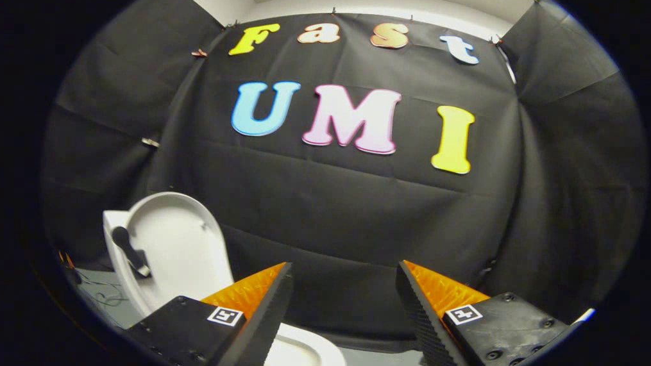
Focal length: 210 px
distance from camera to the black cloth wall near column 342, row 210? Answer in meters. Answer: It's about 0.75 m away.
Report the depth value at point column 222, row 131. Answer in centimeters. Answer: It's about 95 cm away.
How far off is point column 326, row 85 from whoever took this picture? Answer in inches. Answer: Point column 326, row 85 sits about 34 in away.
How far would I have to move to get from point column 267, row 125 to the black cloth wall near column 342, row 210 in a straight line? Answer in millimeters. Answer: About 537 mm, straight-line.
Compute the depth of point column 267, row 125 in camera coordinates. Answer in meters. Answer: Estimated at 0.88 m.
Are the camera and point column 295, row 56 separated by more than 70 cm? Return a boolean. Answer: True
